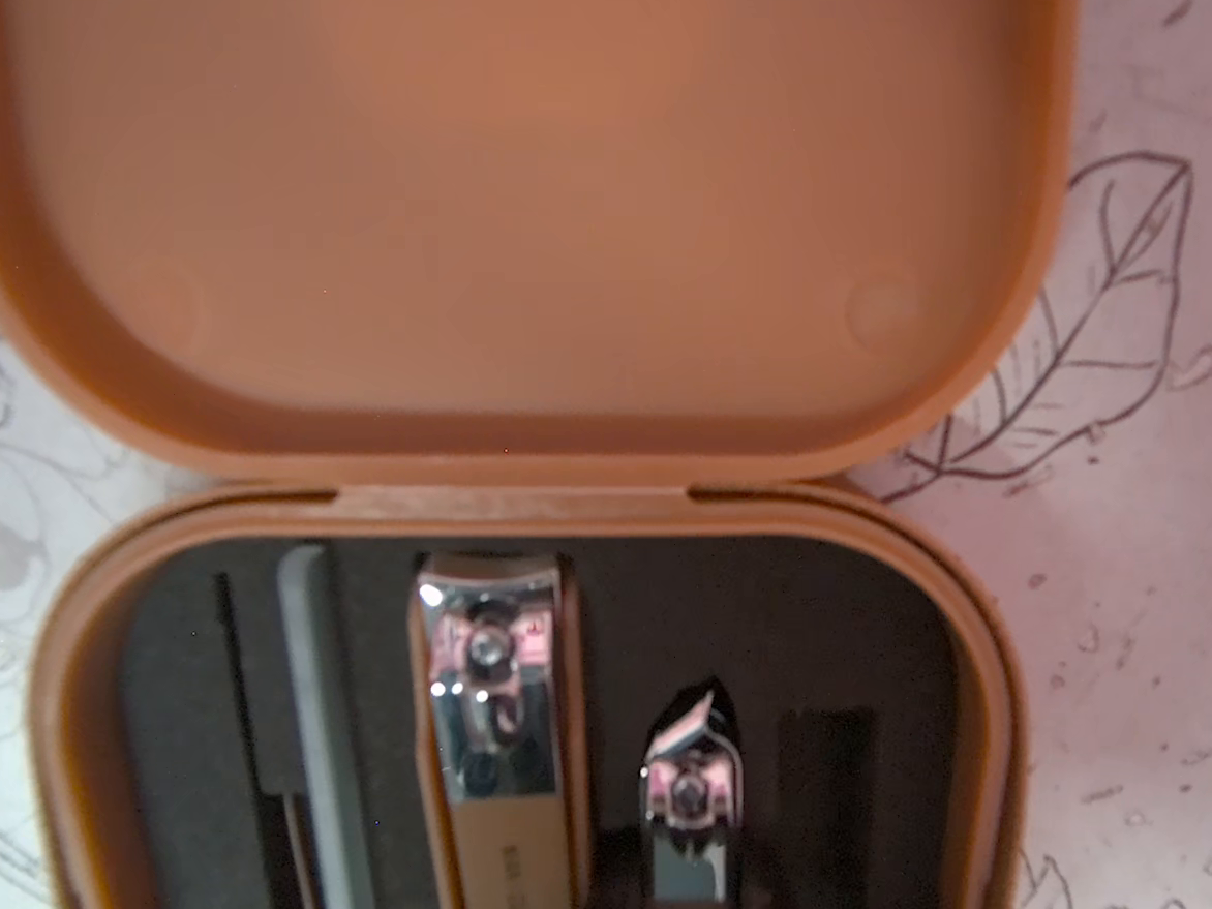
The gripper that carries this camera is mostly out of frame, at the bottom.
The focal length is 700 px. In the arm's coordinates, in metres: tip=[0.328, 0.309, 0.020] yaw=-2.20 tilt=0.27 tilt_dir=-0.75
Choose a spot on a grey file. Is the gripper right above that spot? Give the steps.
Grey file: at (329, 798)
Spot straight below the gripper: (692, 887)
Gap right in the picture ≈ -0.042 m
Gap up in the picture ≈ 0.019 m
Picture right, in the arm's axes = (cos(yaw), sin(yaw)) = (cos(-2.20), sin(-2.20)) = (-0.589, -0.808)
Picture up, in the arm's axes = (-sin(yaw), cos(yaw)) = (0.808, -0.589)
Move = gap right × picture right + gap up × picture up = -0.042 × (-0.589, -0.808) + 0.019 × (0.808, -0.589) = (0.040, 0.023) m
Target = tip + move = (0.328, 0.309) + (0.040, 0.023) = (0.368, 0.332) m
Distance to move = √(0.040² + 0.023²) = 0.046 m
Lined up (within 0.02 m)? 0.046 ≥ 0.02, so no
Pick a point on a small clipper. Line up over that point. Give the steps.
Small clipper: at (684, 798)
Spot straight below the gripper: (692, 887)
Gap right in the picture ≈ -0.001 m
Gap up in the picture ≈ 0.018 m
Picture right, in the arm's axes = (cos(yaw), sin(yaw)) = (cos(-2.20), sin(-2.20)) = (-0.589, -0.808)
Picture up, in the arm's axes = (-sin(yaw), cos(yaw)) = (0.808, -0.589)
Move = gap right × picture right + gap up × picture up = -0.001 × (-0.589, -0.808) + 0.018 × (0.808, -0.589) = (0.015, -0.010) m
Target = tip + move = (0.328, 0.309) + (0.015, -0.010) = (0.343, 0.299) m
Distance to move = √(0.015² + (-0.010)²) = 0.018 m
Lined up before the move (within 0.02 m)? 0.018 < 0.02, so yes
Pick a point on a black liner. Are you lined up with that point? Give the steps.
Black liner: at (194, 745)
Spot straight below the gripper: (692, 887)
Gap right in the picture ≈ -0.058 m
Gap up in the picture ≈ 0.024 m
Picture right, in the arm's axes = (cos(yaw), sin(yaw)) = (cos(-2.20), sin(-2.20)) = (-0.589, -0.808)
Picture up, in the arm's axes = (-sin(yaw), cos(yaw)) = (0.808, -0.589)
Move = gap right × picture right + gap up × picture up = -0.058 × (-0.589, -0.808) + 0.024 × (0.808, -0.589) = (0.054, 0.033) m
Target = tip + move = (0.328, 0.309) + (0.054, 0.033) = (0.382, 0.342) m
Distance to move = √(0.054² + 0.033²) = 0.063 m
Lined up (within 0.02 m)? 0.063 ≥ 0.02, so no
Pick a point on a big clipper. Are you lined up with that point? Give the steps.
Big clipper: at (500, 734)
Spot straight below the gripper: (692, 887)
Gap right in the picture ≈ -0.022 m
Gap up in the picture ≈ 0.027 m
Picture right, in the arm's axes = (cos(yaw), sin(yaw)) = (cos(-2.20), sin(-2.20)) = (-0.589, -0.808)
Picture up, in the arm's axes = (-sin(yaw), cos(yaw)) = (0.808, -0.589)
Move = gap right × picture right + gap up × picture up = -0.022 × (-0.589, -0.808) + 0.027 × (0.808, -0.589) = (0.035, 0.002) m
Target = tip + move = (0.328, 0.309) + (0.035, 0.002) = (0.363, 0.311) m
Distance to move = √(0.035² + 0.002²) = 0.035 m
Lined up (within 0.02 m)? 0.035 ≥ 0.02, so no
